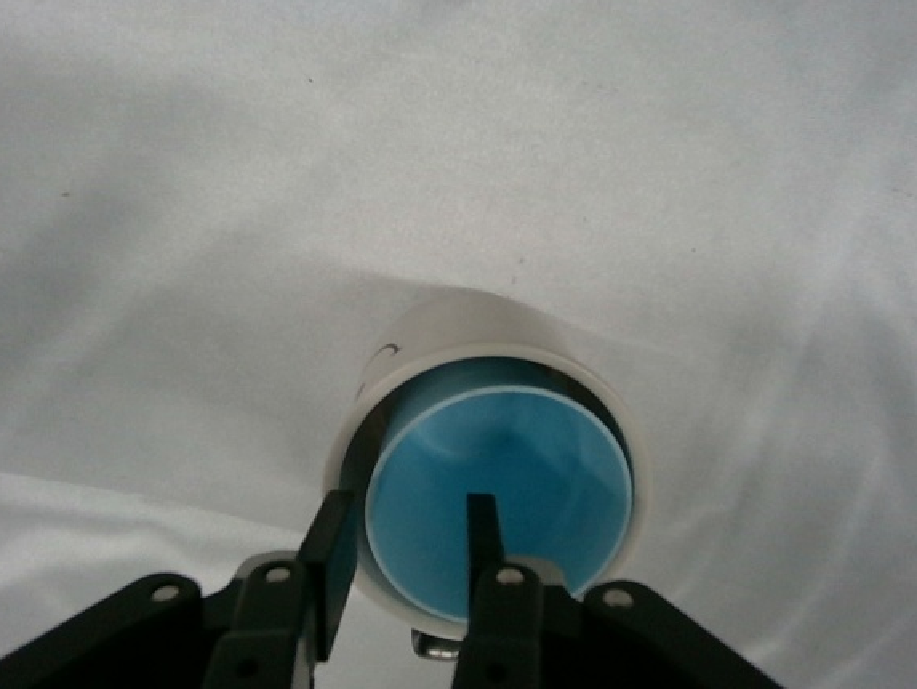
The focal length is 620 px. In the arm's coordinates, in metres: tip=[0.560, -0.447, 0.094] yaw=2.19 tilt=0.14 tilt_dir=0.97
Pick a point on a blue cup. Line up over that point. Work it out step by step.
Blue cup: pixel (477, 425)
Going straight down, the gripper lands at: (411, 464)
Offset right in the picture ≈ 0.026 m
Offset up in the picture ≈ 0.001 m
Picture right, in the arm's axes = (cos(yaw), sin(yaw)) = (cos(2.19), sin(2.19)) = (-0.580, 0.814)
Picture up, in the arm's axes = (-sin(yaw), cos(yaw)) = (-0.814, -0.580)
Move = offset right · picture right + offset up · picture up = 0.026 · (-0.580, 0.814) + 0.001 · (-0.814, -0.580) = (-0.016, 0.021) m
New position = tip + move = (0.560, -0.447) + (-0.016, 0.021) = (0.544, -0.426) m
Distance to move = √((-0.016)² + 0.021²) = 0.026 m
Lined up already (within 0.02 m)? 0.026 ≥ 0.02, so no
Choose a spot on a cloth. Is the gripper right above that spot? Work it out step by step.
Cloth: pixel (224, 143)
Going straight down, the gripper lands at: (411, 464)
Offset right in the picture ≈ -0.066 m
Offset up in the picture ≈ 0.109 m
Picture right, in the arm's axes = (cos(yaw), sin(yaw)) = (cos(2.19), sin(2.19)) = (-0.580, 0.814)
Picture up, in the arm's axes = (-sin(yaw), cos(yaw)) = (-0.814, -0.580)
Move = offset right · picture right + offset up · picture up = -0.066 · (-0.580, 0.814) + 0.109 · (-0.814, -0.580) = (-0.050, -0.117) m
New position = tip + move = (0.560, -0.447) + (-0.050, -0.117) = (0.510, -0.564) m
Distance to move = √((-0.050)² + (-0.117)²) = 0.127 m
Lined up (within 0.02 m)? 0.127 ≥ 0.02, so no
